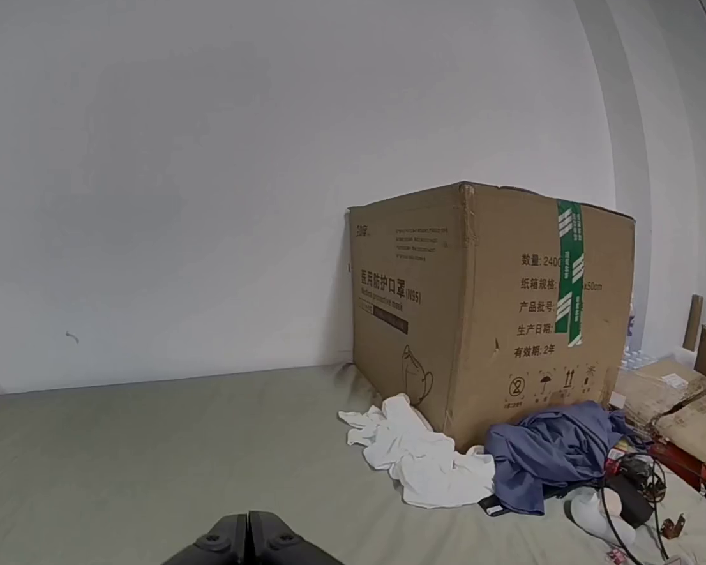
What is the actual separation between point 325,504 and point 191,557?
0.52 meters

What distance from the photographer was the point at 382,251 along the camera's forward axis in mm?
926

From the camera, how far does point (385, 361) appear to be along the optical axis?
3.037ft

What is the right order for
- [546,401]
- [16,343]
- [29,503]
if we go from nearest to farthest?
[29,503] → [546,401] → [16,343]

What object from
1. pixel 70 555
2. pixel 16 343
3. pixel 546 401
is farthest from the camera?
pixel 16 343

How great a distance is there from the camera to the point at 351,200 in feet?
3.80

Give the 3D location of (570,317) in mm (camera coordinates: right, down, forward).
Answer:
(450, 47, 676)

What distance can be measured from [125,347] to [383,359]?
0.80 meters

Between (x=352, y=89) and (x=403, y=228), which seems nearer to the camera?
(x=403, y=228)

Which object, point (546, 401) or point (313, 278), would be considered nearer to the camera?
point (546, 401)

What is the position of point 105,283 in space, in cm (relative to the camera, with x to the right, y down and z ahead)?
(-75.2, -2.6, 94.0)

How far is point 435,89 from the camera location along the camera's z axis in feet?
3.94

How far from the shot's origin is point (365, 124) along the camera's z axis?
1.14 metres

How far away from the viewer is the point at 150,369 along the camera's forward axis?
1.01 metres

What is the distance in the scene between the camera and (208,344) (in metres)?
1.07

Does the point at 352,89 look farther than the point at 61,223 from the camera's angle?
Yes

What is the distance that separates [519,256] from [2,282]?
1.44 metres

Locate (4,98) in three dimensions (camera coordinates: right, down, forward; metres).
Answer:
(-1.082, -0.734, 0.749)

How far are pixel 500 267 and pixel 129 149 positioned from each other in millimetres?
1035

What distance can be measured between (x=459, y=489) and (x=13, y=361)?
1.38m

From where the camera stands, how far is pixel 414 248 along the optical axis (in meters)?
0.76

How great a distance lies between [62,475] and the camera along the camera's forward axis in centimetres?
46.2

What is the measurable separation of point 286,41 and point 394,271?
833 mm
